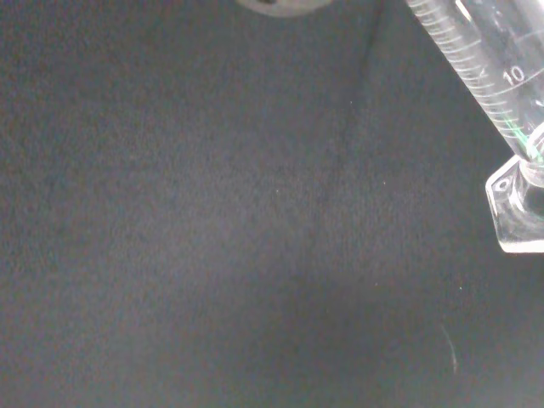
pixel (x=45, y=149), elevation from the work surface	0.0 cm
